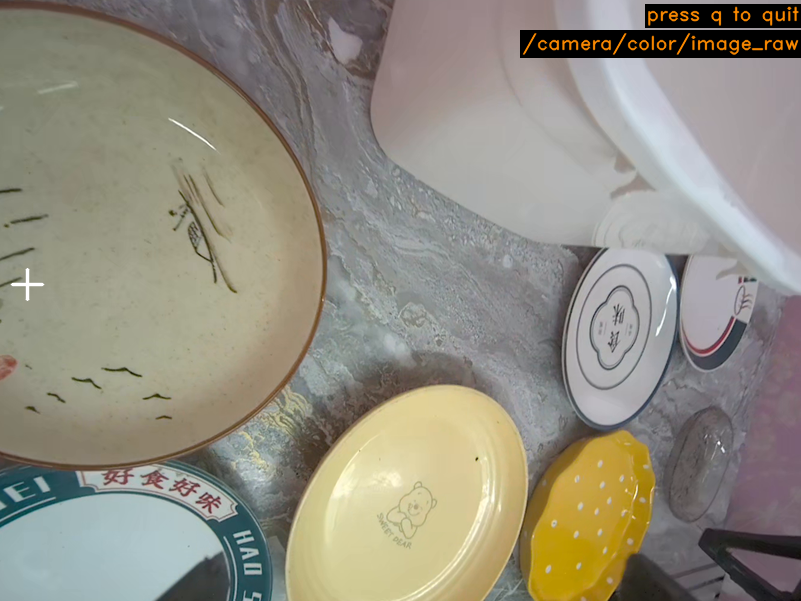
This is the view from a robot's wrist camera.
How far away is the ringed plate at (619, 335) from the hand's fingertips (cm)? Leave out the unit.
38.3
